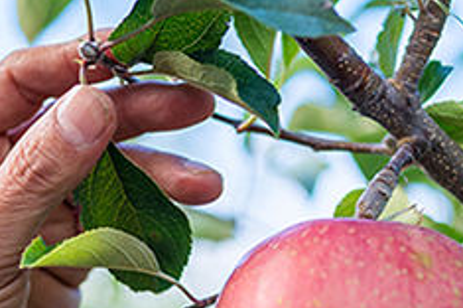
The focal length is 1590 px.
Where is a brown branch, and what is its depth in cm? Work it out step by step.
Pixel: (308, 139)
Opposite edges: (213, 117), (389, 154)
Apparent size = √((389 - 213)² + (154 - 117)²) = 180 px
Physical size ≈ 5.6 cm
Depth = focal length · physical size / apparent size = 1590 · 5.6 / 180 = 49.5 cm
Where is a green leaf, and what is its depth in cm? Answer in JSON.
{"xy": [261, 6], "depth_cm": 40.6}
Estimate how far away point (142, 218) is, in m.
0.497
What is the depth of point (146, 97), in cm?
52.7
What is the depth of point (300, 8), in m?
0.401
